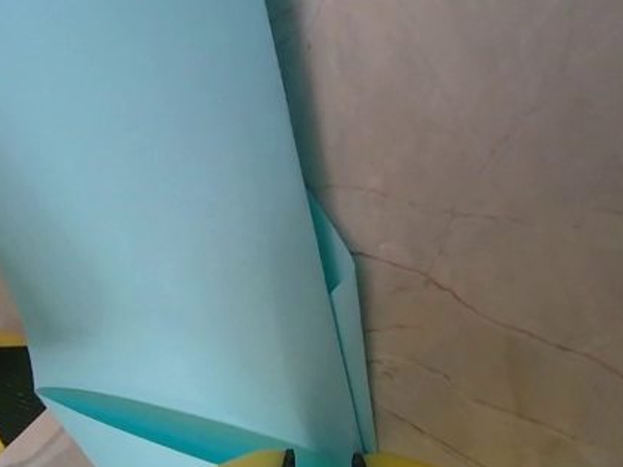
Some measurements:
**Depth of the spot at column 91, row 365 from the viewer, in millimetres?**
Around 150 millimetres.

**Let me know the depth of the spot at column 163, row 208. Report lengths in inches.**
3.9 inches, roughly.

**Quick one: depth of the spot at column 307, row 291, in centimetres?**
The depth is 8.2 centimetres.

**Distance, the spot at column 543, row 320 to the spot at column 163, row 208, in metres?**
Somewhere around 0.063 metres.

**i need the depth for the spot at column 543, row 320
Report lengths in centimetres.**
Estimated at 6.0 centimetres.

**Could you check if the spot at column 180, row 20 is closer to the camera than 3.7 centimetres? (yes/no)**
no

